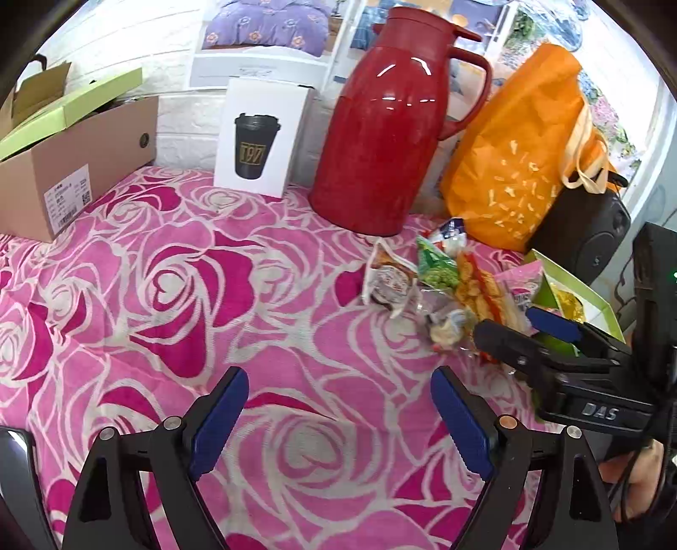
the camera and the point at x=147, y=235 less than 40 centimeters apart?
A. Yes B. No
A

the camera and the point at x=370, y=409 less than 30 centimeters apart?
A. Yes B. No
A

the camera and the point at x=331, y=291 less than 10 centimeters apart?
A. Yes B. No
B

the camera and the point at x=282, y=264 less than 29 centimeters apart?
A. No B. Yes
B

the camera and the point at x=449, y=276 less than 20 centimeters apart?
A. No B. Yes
A

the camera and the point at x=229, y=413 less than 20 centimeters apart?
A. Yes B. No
A

